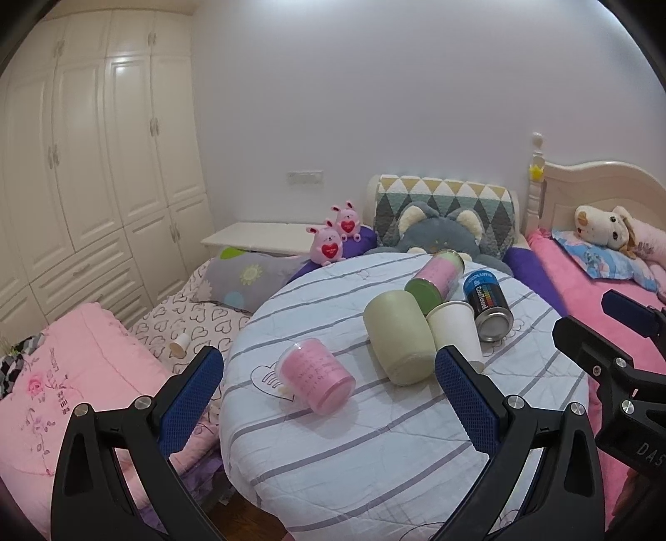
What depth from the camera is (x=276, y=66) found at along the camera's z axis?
1.150 meters

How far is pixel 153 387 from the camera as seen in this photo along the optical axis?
1.692ft

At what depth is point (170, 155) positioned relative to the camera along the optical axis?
147.6 cm

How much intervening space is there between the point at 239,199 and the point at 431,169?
1312 millimetres

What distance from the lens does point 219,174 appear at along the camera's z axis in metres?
1.712

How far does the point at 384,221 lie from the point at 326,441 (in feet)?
3.390

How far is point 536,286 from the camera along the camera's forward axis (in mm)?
626

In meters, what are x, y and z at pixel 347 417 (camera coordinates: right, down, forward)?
(0.022, 0.153, 0.241)

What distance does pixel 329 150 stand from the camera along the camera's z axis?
131.0cm

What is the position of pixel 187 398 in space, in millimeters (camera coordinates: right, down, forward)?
(-50, 45, 75)

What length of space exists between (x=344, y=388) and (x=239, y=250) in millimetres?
1243

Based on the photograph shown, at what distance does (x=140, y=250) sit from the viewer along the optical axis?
1.421 m

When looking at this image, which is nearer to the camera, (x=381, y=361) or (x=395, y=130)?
(x=381, y=361)

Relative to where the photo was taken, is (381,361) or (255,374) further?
(255,374)

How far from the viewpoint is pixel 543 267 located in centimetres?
74.0

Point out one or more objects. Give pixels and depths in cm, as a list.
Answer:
- white paper cup (456, 333): 26.6 cm
- pink cup (318, 381): 23.4 cm
- pale green cup (399, 337): 26.8 cm
- blue-topped spray can (487, 306): 29.4 cm
- round table (374, 457): 19.6 cm
- green-and-pink canister (435, 281): 36.0 cm

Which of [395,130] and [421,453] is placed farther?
[395,130]

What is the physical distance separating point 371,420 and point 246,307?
0.982 m
